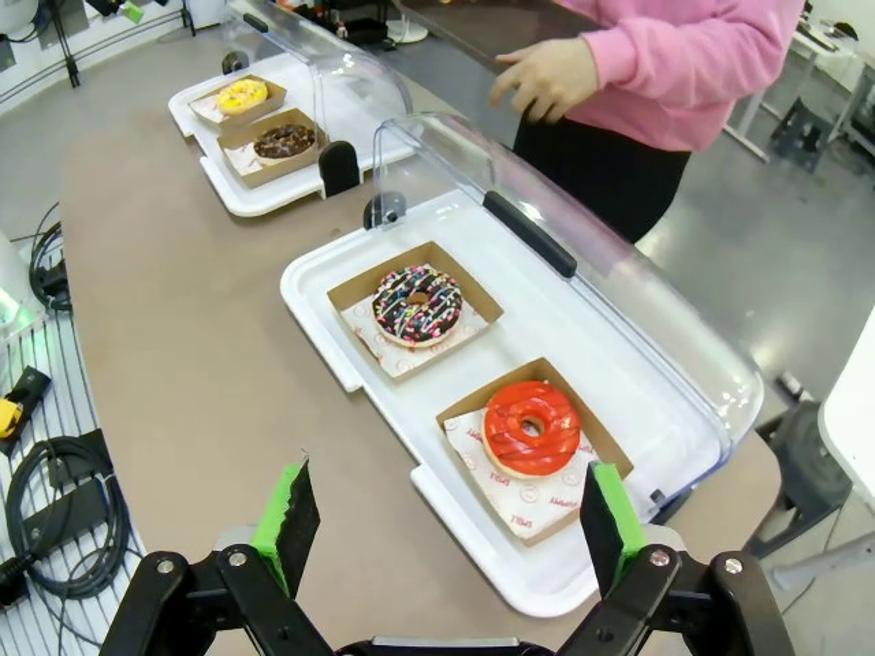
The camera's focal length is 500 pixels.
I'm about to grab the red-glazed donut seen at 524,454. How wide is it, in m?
0.089
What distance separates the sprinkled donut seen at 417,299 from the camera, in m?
0.513
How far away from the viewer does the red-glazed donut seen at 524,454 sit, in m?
0.424
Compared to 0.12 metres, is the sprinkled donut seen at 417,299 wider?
no
